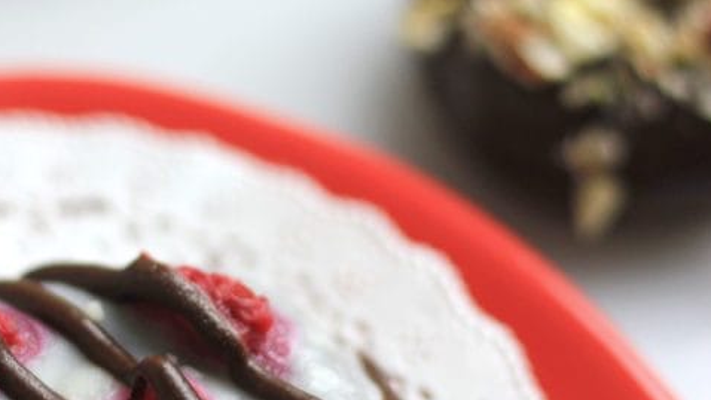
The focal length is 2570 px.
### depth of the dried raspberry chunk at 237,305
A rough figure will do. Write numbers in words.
two hundred eighty-one millimetres

